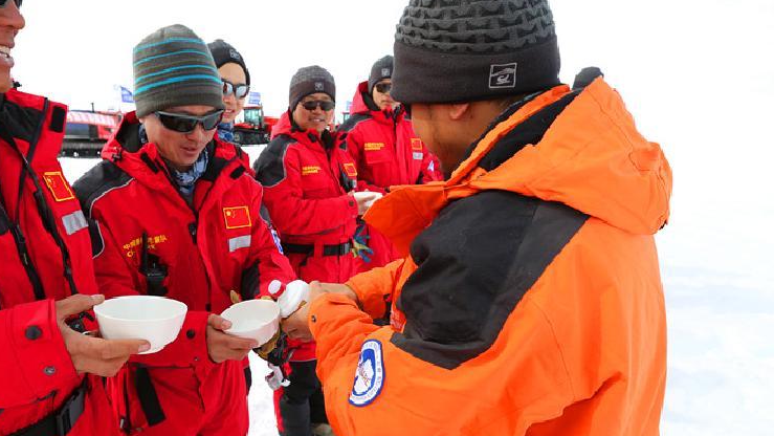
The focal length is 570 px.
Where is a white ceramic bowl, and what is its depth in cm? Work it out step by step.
Location: (141, 320)
Opposite edges: (95, 315), (182, 322)
Span in the image = sqrt((182 - 95)^2 + (322 - 315)^2) = 87 px
Real span: about 14.1 cm
Depth = focal length * real span / span in the image = 570 * 14.1 / 87 = 92.4 cm
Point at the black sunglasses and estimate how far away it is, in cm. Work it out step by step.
Location: (189, 121)
Opposite edges: (157, 118), (221, 118)
Span in the image = 221 - 157 = 64 px
Real span: about 14.6 cm
Depth = focal length * real span / span in the image = 570 * 14.6 / 64 = 130.0 cm
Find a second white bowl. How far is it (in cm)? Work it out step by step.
Location: (253, 320)
Opposite edges: (220, 314), (278, 321)
Span in the image = sqrt((278 - 220)^2 + (321 - 314)^2) = 58 px
Real span: about 12.3 cm
Depth = focal length * real span / span in the image = 570 * 12.3 / 58 = 120.9 cm
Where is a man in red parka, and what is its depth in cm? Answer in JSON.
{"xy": [311, 239], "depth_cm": 211.7}
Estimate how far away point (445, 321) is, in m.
0.72
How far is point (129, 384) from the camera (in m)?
1.28
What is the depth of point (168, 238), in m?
1.29
